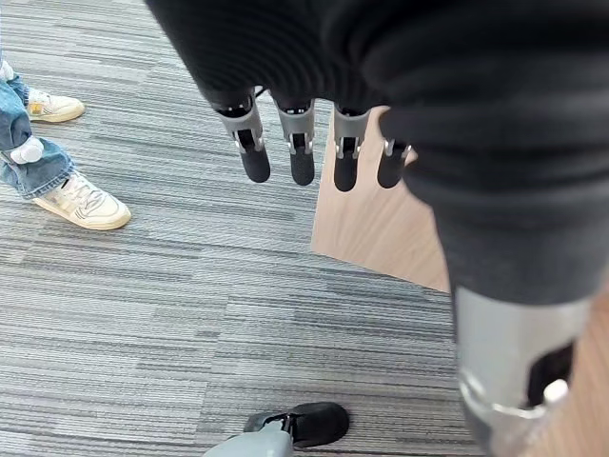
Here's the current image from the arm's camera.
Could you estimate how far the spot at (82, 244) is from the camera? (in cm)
Around 63.3 centimetres.

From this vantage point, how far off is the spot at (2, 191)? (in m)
Roughly 0.681 metres from the viewpoint.

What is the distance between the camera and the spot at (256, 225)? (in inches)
Approximately 27.7 inches.

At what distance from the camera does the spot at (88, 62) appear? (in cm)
98.9 centimetres, roughly.

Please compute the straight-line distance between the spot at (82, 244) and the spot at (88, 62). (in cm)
My estimate is 75.1 centimetres.

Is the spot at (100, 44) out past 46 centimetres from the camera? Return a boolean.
true

